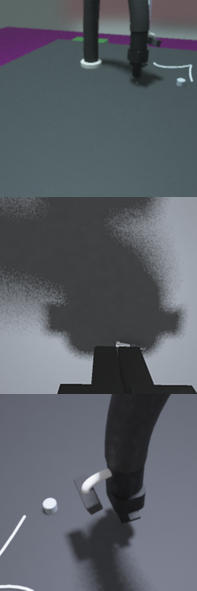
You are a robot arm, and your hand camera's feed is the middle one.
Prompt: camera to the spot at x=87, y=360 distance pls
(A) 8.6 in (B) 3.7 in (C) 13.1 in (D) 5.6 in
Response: D

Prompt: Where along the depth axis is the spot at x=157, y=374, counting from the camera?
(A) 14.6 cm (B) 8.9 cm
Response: A

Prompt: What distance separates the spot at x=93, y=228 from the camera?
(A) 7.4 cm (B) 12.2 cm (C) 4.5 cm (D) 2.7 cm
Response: B

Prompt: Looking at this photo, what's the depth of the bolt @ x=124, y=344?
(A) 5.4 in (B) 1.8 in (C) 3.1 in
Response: A

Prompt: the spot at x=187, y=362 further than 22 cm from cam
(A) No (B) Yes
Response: A

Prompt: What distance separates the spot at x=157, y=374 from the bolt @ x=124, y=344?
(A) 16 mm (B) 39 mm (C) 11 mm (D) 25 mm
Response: B

